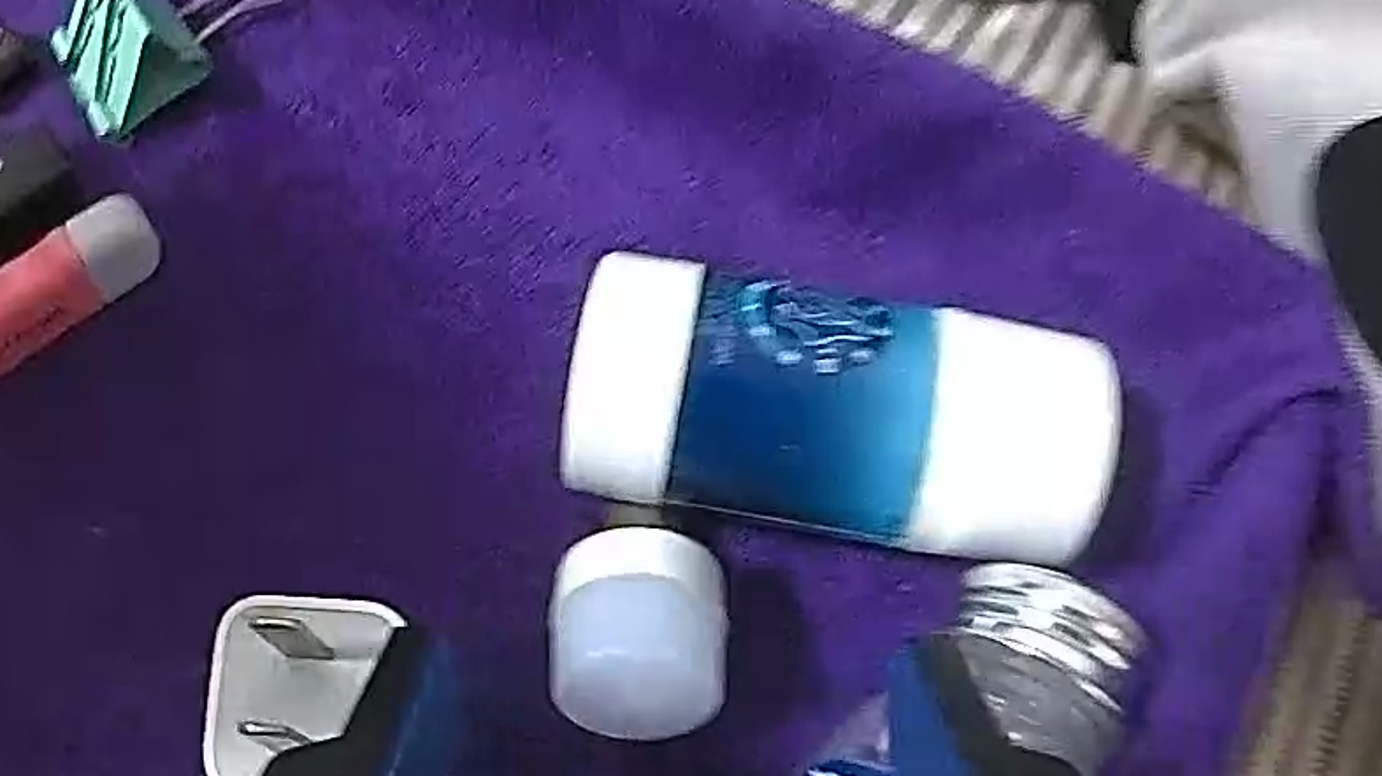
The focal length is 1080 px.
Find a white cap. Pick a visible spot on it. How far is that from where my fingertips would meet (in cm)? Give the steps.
Where the fingertips would meet: pixel (682, 679), depth ≈ 12.9 cm
White cap: pixel (634, 332), depth ≈ 14.5 cm
Ahead = object depth - fingertip depth = 14.5 - 12.9 = 1.6 cm
Right of the fingertips ≈ -0.6 cm
Down from the fingertips ≈ -4.3 cm
Total distance = √(ahead² + right² + down²) = √(1.6² + (-0.6)² + (-4.3)²) = 4.6 cm
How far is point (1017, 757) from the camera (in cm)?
9.3
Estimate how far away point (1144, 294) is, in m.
0.166
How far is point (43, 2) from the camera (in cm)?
21.8
